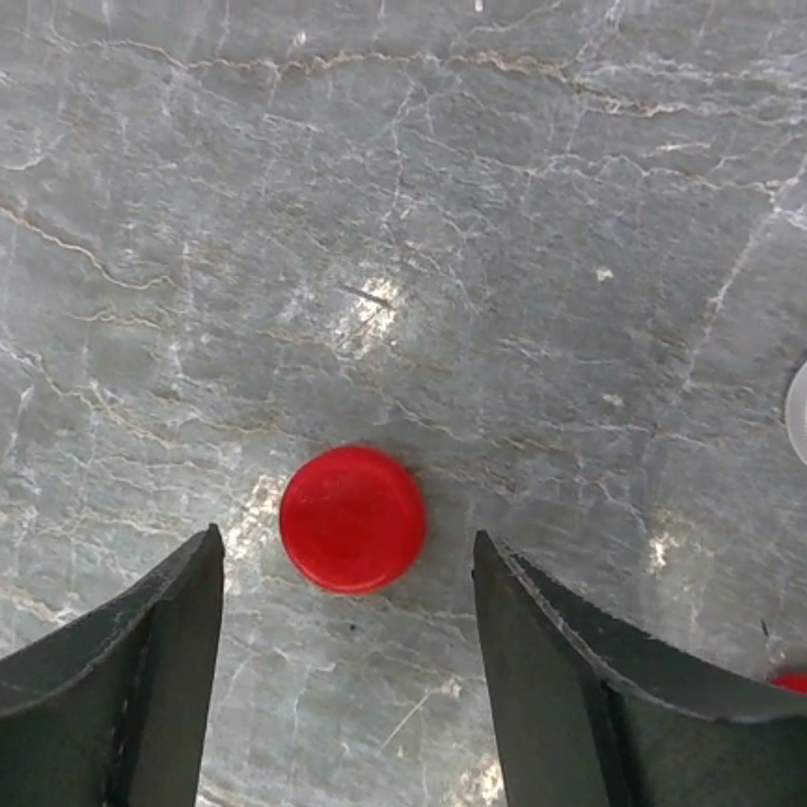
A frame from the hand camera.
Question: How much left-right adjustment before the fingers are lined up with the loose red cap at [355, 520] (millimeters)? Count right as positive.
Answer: 1

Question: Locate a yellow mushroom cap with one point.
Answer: can't see any yellow mushroom cap

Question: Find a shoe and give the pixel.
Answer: not in this picture

